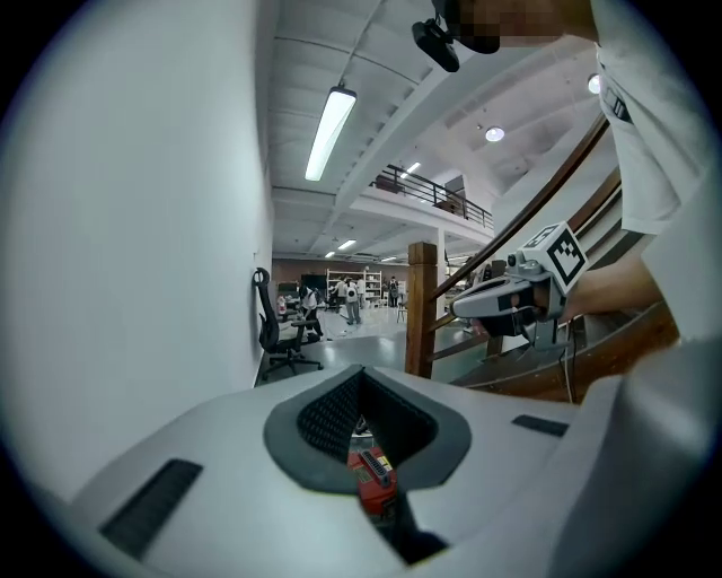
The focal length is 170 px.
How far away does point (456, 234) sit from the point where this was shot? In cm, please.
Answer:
389.8
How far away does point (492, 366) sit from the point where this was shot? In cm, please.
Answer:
129.7
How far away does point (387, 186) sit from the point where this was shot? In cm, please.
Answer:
340.5
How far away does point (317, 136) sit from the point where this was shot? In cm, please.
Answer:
110.4
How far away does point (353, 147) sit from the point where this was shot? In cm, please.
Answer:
164.4
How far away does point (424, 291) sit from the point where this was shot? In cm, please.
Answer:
107.9
